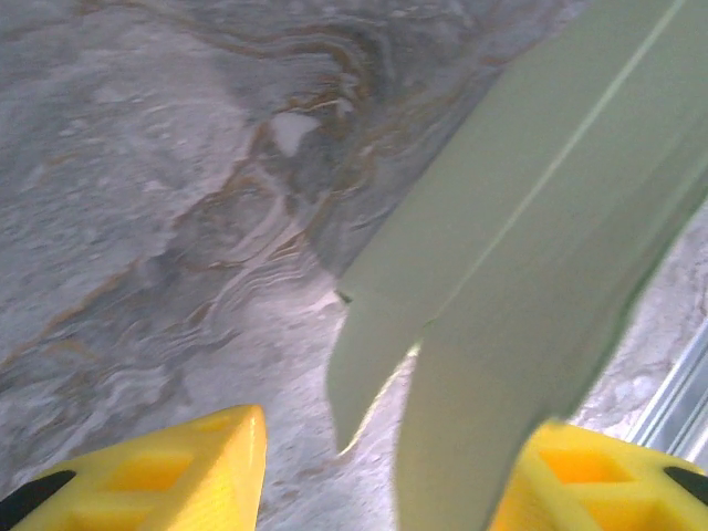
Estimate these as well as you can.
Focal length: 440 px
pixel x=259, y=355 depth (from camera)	209 millimeters
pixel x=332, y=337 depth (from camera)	218 millimeters
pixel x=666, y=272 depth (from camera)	281 millimeters
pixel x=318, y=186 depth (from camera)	206 millimeters
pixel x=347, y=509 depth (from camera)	235 millimeters
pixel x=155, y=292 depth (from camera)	191 millimeters
